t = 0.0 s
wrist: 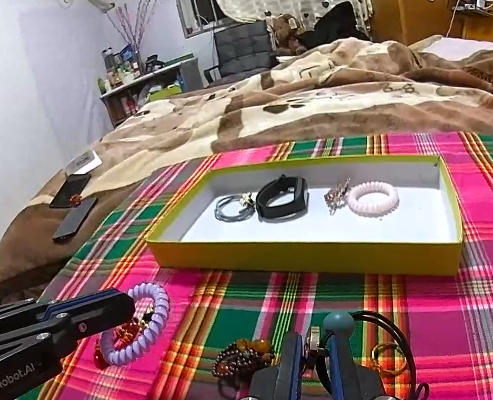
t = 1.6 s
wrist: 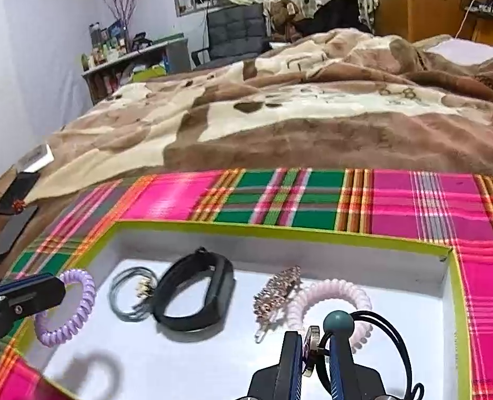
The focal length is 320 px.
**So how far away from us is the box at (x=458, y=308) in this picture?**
140 millimeters.

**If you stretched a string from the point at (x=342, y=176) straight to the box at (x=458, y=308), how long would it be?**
208 millimeters.

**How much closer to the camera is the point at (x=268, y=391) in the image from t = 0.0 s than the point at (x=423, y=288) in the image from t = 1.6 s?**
106 millimeters.

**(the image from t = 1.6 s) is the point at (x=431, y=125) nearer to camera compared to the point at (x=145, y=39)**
Yes.

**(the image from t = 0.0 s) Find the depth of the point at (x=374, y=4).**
2033 millimeters.

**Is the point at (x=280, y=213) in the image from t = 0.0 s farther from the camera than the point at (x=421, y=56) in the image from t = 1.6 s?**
No.

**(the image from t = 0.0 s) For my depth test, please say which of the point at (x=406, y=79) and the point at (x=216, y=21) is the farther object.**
The point at (x=216, y=21).

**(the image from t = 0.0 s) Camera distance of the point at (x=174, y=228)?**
351 millimeters.

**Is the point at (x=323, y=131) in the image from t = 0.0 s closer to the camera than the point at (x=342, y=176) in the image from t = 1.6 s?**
No.

